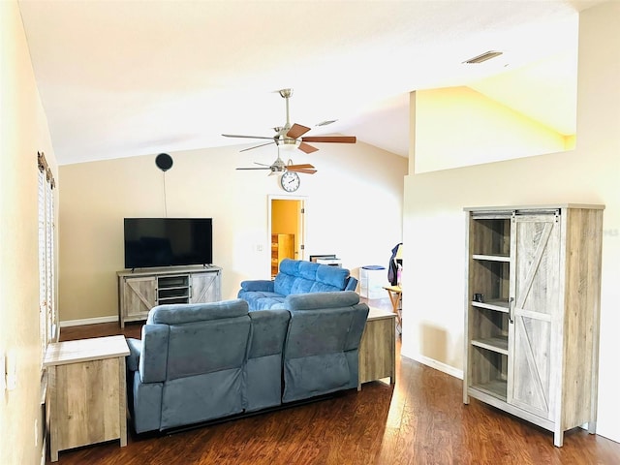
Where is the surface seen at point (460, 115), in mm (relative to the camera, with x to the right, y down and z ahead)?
(1808, -1401, 5223)

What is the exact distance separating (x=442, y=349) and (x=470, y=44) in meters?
2.98

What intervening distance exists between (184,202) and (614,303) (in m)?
6.08

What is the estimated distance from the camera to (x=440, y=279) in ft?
15.3

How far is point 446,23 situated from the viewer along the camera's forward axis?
2836 millimetres

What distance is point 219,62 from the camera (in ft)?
8.79

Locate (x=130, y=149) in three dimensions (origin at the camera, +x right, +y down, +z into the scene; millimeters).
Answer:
(-2509, -1156, 6074)

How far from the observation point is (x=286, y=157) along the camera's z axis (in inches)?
323

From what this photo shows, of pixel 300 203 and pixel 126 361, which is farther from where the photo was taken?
pixel 300 203

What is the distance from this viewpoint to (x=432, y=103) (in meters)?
5.07

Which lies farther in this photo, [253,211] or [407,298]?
[253,211]

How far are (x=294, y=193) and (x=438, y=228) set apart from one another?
162 inches

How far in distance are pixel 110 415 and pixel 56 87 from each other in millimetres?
2187

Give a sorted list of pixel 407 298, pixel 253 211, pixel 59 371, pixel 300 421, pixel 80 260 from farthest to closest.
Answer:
pixel 253 211 → pixel 80 260 → pixel 407 298 → pixel 300 421 → pixel 59 371

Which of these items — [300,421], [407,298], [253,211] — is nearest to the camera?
[300,421]

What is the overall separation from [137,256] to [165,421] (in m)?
4.06

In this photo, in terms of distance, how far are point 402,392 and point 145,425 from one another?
2.26 metres

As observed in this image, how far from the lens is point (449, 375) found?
451cm

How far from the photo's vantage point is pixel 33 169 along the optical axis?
2314mm

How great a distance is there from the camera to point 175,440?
124 inches

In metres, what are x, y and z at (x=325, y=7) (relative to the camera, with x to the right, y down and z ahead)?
(0.08, -1.11, 2.15)

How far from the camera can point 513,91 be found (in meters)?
5.00

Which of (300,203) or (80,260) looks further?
(300,203)
